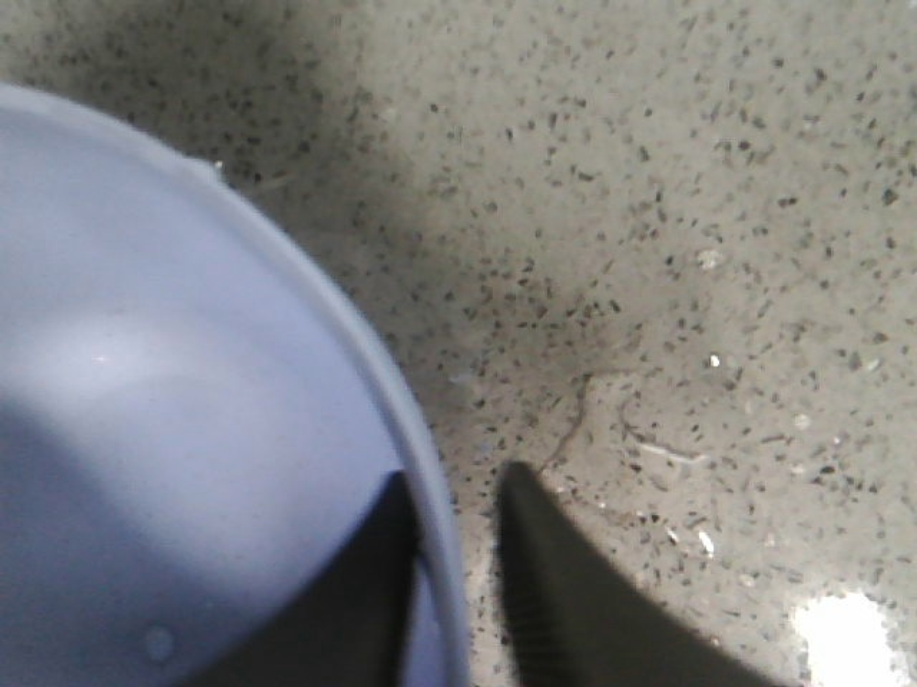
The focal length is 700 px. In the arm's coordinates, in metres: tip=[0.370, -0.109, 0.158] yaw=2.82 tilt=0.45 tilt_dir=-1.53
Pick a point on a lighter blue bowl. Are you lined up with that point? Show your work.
Lighter blue bowl: at (171, 430)
Going straight down, the gripper lands at: (468, 519)
Offset right in the picture ~ -0.072 m
Offset up in the picture ~ 0.014 m
Picture right, in the arm's axes = (cos(yaw), sin(yaw)) = (cos(2.82), sin(2.82)) = (-0.949, 0.316)
Picture up, in the arm's axes = (-sin(yaw), cos(yaw)) = (-0.316, -0.949)
Move = offset right * picture right + offset up * picture up = -0.072 * (-0.949, 0.316) + 0.014 * (-0.316, -0.949) = (0.064, -0.036) m
Target = tip + move = (0.370, -0.109) + (0.064, -0.036) = (0.434, -0.145) m
Distance to move = sqrt(0.064**2 + (-0.036)**2) = 0.073 m
Lined up (within 0.02 m)? 0.073 >= 0.02, so no
